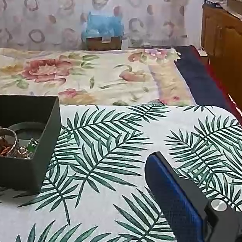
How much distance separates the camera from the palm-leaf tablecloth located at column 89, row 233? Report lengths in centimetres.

22

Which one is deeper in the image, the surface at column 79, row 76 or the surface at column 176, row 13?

surface at column 176, row 13

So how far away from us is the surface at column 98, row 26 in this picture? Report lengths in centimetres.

197

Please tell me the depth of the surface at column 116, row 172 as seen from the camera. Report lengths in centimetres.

29

